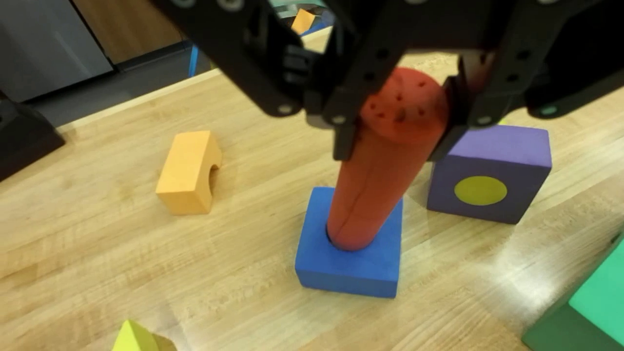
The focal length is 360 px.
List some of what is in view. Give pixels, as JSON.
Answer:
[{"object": "blue block", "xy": [348, 276]}, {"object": "orange block", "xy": [185, 167]}, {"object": "yellow disc", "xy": [481, 191]}]

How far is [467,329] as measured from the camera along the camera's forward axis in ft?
0.51
